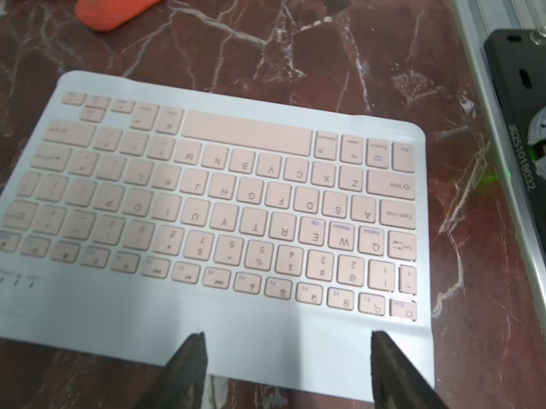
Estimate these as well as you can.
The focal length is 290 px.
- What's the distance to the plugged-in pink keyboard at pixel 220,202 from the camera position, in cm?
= 16.9
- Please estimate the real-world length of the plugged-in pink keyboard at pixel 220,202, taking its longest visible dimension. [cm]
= 23.2
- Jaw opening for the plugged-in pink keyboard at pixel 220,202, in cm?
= 9.9
